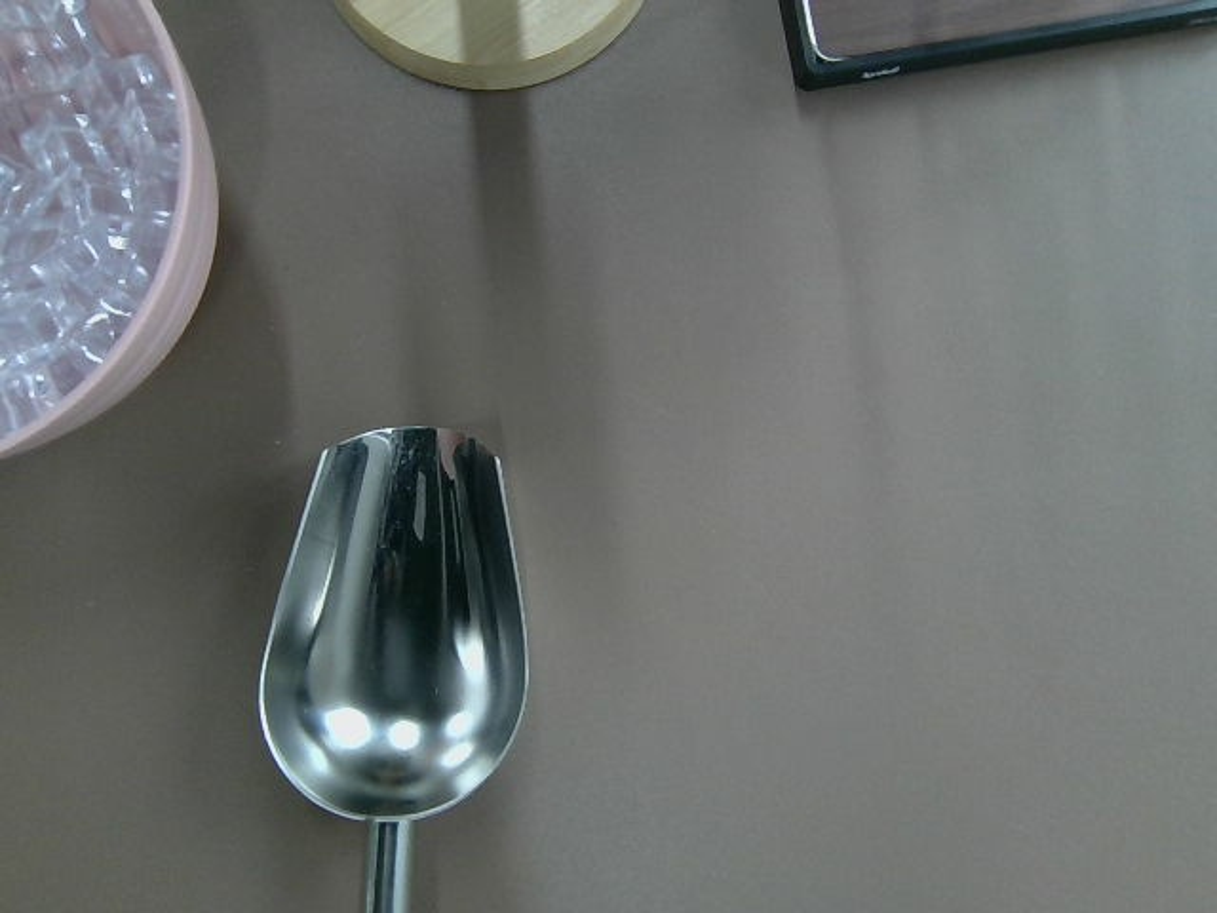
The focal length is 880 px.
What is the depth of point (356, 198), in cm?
36.6
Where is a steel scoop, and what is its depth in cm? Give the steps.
Location: (390, 630)
Endpoints: (359, 820), (455, 434)
Size in the image = √((455 − 359)² + (820 − 434)²) = 398 px
Actual size ≈ 14.6 cm
Distance = focal length × actual size ÷ size in the image = 880 × 14.6 ÷ 398 = 32.3 cm
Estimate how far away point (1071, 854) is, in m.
0.366
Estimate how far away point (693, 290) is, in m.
0.369
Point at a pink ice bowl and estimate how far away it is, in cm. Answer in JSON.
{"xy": [77, 229], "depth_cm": 31.3}
